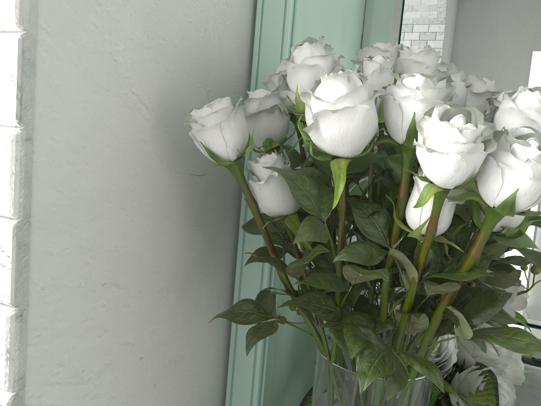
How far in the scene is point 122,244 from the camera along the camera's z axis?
0.45 metres

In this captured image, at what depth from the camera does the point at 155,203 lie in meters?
0.49

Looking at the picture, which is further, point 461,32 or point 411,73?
point 461,32

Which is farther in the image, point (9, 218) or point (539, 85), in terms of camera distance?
point (539, 85)

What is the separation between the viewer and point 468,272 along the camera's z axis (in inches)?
15.4

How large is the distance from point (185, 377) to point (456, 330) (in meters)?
0.35

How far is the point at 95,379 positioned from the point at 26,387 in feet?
0.27

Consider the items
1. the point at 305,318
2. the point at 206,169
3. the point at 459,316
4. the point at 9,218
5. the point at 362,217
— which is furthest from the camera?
the point at 206,169

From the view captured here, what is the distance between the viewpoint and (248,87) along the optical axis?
66 cm

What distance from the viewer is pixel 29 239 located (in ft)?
1.15

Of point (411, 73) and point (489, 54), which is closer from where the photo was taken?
point (411, 73)

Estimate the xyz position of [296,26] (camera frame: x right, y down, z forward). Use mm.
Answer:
(35, -212, 632)

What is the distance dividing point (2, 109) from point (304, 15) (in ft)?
1.44

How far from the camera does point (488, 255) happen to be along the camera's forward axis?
416mm

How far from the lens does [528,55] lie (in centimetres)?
90

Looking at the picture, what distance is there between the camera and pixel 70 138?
1.24ft

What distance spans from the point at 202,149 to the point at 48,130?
13 cm

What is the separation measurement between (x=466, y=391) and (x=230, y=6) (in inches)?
23.4

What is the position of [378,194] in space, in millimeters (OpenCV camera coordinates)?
(116, 12, 507)

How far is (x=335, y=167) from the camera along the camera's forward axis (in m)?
0.38

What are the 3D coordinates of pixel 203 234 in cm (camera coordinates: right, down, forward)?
(-9, 7, 59)

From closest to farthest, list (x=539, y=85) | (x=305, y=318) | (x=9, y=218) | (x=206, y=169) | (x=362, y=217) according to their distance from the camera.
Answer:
(x=9, y=218), (x=362, y=217), (x=305, y=318), (x=206, y=169), (x=539, y=85)

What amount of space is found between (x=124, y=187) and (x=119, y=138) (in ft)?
0.16
